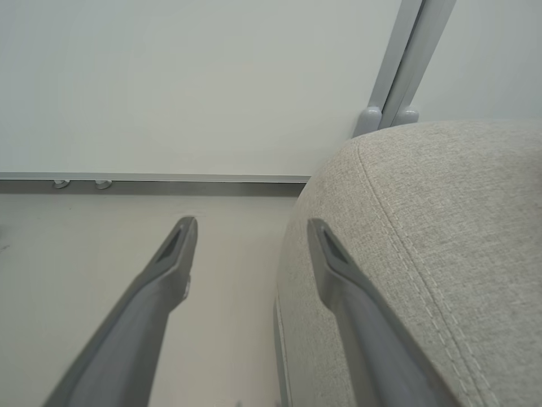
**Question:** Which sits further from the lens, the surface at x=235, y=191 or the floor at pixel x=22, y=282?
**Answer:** The surface at x=235, y=191

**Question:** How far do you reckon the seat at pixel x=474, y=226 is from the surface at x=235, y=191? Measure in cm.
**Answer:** 53.6 centimeters

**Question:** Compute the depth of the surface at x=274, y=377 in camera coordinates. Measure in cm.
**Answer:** 39.3 centimeters

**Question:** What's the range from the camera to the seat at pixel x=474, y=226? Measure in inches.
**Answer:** 6.3 inches

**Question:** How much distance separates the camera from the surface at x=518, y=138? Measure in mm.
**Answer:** 217 millimeters

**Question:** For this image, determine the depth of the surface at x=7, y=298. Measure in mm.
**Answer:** 418 millimeters

